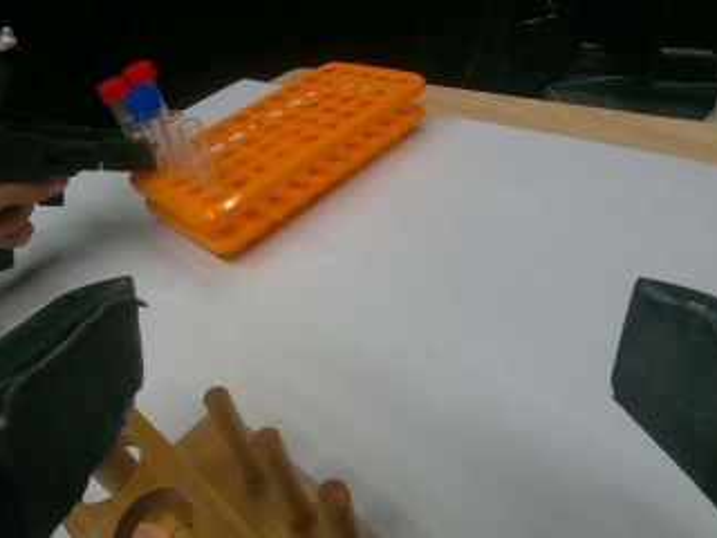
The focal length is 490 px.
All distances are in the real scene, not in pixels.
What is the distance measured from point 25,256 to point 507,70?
152.0 centimetres

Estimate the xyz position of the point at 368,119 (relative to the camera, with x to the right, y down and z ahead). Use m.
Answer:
(0.008, -0.120, 0.392)

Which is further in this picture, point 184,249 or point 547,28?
point 547,28

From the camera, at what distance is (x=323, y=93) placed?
438 mm

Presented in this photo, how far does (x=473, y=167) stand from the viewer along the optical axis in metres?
0.39

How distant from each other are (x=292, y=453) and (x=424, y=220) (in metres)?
0.19

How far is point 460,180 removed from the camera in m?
0.38

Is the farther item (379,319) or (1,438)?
(379,319)

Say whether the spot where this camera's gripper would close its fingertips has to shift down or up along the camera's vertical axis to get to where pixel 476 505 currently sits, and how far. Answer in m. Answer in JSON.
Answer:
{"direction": "down", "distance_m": 0.091}

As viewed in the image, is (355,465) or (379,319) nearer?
(355,465)

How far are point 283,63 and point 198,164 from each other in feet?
4.04

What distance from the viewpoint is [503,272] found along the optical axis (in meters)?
0.30

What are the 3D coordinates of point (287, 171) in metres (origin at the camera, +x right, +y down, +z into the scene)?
(-0.051, -0.070, 0.349)

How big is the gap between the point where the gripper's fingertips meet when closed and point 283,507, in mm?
128

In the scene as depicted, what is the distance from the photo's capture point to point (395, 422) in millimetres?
237

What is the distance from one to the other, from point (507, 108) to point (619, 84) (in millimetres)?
1585

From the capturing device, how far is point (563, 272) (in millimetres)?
293

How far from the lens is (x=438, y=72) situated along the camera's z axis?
1.56 meters

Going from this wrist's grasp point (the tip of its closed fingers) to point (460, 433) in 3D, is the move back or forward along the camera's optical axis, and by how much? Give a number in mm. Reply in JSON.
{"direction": "forward", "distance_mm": 115}

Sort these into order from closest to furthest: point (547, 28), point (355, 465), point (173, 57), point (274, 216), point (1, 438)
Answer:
point (1, 438), point (355, 465), point (274, 216), point (173, 57), point (547, 28)

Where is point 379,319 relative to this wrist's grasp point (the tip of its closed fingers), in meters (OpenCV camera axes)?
(0.011, 0.023, 0.175)

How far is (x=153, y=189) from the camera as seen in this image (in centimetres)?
35.8

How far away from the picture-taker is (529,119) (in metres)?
0.47

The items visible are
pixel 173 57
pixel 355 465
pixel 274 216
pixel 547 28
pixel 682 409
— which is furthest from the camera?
pixel 547 28

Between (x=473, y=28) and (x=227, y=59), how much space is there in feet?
2.38

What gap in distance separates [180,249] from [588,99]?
1.76 meters

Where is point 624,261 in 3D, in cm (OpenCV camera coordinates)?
(15.4, -0.5, 29.3)
